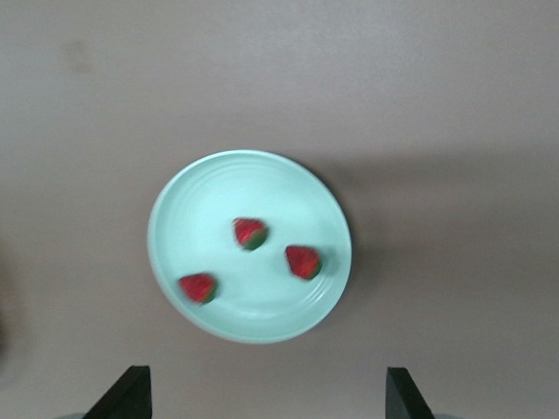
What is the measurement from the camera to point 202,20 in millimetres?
357

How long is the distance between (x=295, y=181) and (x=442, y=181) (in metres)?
0.134

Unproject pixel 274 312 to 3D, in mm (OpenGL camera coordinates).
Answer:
(-4, -108, -412)

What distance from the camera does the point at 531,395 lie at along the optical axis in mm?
399

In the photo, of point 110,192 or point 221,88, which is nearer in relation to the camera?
point 221,88

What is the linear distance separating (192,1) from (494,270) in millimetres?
371

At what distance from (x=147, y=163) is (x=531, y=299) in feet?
1.314

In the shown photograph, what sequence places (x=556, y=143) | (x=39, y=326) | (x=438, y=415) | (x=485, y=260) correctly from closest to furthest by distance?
(x=556, y=143)
(x=485, y=260)
(x=438, y=415)
(x=39, y=326)

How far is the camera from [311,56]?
1.148ft

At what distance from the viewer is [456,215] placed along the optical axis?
0.364 meters

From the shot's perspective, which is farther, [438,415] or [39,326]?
[39,326]

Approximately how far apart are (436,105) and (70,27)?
33.9 centimetres

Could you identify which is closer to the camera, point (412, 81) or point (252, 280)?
point (412, 81)

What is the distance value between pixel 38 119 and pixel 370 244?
354 mm

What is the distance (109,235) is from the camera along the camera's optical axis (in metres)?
0.433

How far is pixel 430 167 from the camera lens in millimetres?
357

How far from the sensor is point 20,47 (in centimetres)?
39.2

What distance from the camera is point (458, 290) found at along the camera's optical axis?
382mm

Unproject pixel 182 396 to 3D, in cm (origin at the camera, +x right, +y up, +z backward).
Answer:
(-11.7, -22.7, -47.6)

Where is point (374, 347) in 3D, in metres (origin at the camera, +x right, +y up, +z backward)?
(0.102, -0.148, -0.415)

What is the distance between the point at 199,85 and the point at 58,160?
6.82 inches

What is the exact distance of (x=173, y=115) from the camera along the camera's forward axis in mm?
385

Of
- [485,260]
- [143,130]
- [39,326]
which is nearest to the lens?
[485,260]
